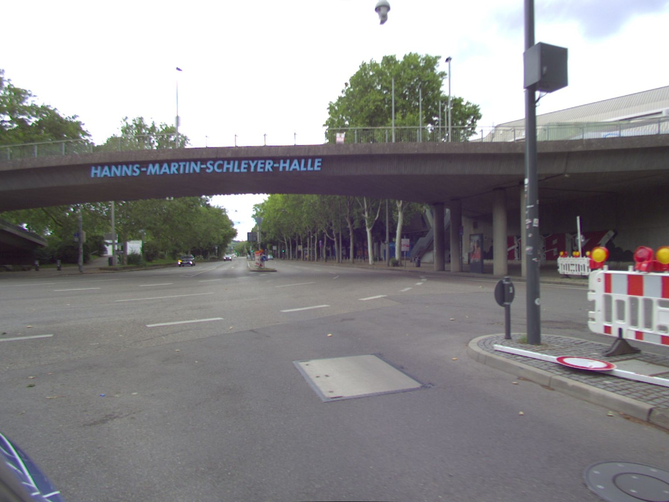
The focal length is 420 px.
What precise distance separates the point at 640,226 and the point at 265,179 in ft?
75.1

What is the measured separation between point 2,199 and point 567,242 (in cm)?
3890

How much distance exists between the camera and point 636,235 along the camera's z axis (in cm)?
2534

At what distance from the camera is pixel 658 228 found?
78.4 feet

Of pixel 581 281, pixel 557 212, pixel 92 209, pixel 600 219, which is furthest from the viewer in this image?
pixel 92 209

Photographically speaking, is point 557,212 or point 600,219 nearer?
point 600,219

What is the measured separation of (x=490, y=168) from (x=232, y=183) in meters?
14.8

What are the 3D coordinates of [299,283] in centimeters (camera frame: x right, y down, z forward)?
(-144, 133, 1745)

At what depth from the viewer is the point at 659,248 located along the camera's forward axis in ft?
78.4

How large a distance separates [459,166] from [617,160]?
7449 millimetres

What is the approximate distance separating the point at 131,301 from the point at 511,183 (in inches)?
831

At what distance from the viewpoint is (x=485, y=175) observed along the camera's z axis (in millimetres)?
22134

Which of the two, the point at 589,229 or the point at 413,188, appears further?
the point at 589,229

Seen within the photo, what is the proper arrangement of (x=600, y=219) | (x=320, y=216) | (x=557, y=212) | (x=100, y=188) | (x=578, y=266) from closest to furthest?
(x=578, y=266) < (x=100, y=188) < (x=600, y=219) < (x=557, y=212) < (x=320, y=216)

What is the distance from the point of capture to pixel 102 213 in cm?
3989

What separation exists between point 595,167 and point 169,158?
857 inches

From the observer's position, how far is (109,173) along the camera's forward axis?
2247 centimetres

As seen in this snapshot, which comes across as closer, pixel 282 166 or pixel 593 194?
pixel 282 166

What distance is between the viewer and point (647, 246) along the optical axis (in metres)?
24.6

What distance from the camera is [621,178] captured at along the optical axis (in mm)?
22602

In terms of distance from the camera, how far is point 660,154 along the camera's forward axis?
1903 centimetres

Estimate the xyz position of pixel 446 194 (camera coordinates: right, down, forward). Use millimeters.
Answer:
(7860, -3871, 29013)

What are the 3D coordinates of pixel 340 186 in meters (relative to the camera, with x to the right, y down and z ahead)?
(0.44, -3.98, 26.57)
